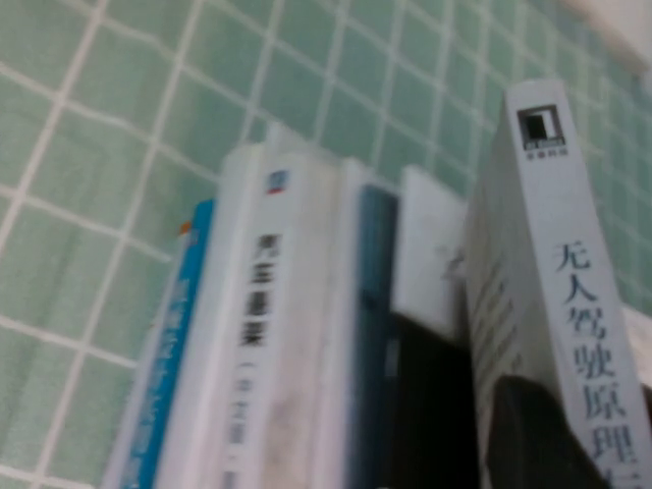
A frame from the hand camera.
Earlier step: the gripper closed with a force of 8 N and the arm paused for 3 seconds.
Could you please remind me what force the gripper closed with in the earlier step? 8 N
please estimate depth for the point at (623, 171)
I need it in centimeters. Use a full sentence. The image puts the point at (623, 171) at a depth of 56.2 cm.
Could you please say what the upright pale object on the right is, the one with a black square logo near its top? It is a book with Chinese characters on its spine.
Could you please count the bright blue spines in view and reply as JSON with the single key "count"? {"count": 1}
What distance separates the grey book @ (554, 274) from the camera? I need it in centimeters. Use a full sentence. The estimated depth of the grey book @ (554, 274) from the camera is 11.9 cm.
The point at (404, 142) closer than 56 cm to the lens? Yes.
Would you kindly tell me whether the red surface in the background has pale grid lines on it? Yes, but the surface is green.
